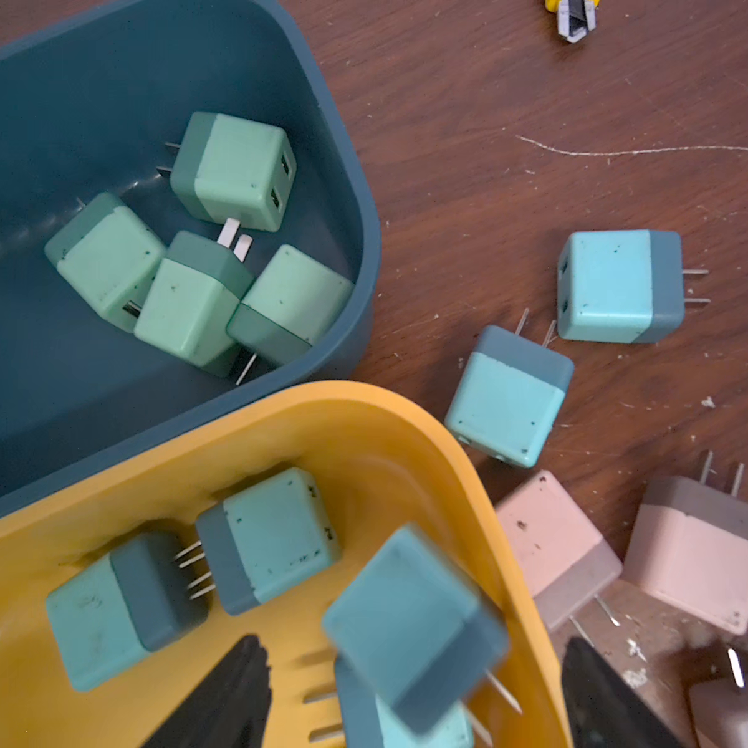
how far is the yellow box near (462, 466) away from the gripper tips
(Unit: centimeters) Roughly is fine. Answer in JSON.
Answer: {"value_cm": 5}
